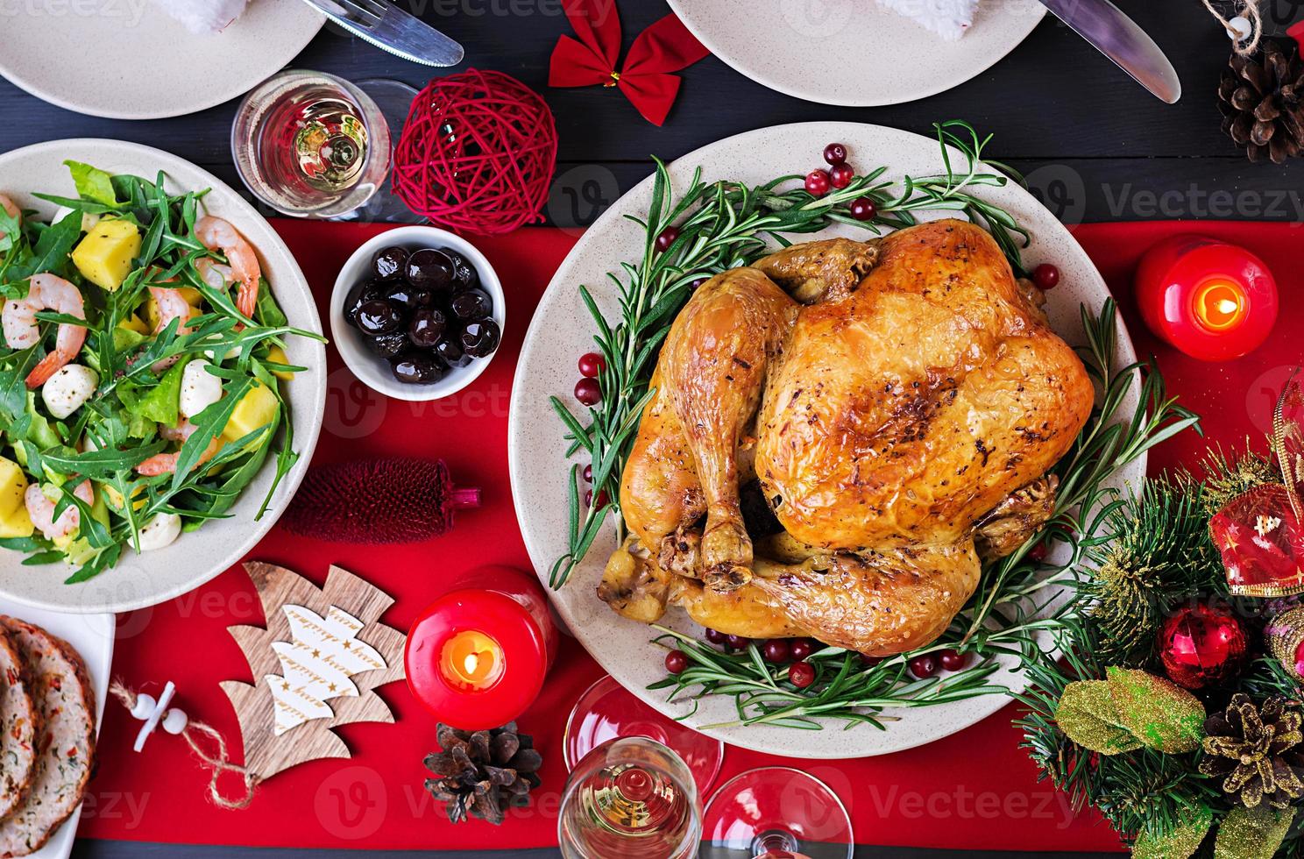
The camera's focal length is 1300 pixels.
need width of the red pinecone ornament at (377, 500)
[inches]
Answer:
1.6 in.
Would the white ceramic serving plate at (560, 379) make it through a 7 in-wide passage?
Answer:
No.
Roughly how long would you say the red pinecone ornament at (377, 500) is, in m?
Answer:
0.097 m.
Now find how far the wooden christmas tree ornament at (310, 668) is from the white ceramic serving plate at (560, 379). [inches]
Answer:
7.9 in.
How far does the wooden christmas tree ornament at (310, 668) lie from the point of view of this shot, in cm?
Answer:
67.3 cm.
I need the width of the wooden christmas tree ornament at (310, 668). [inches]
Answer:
3.7 in.
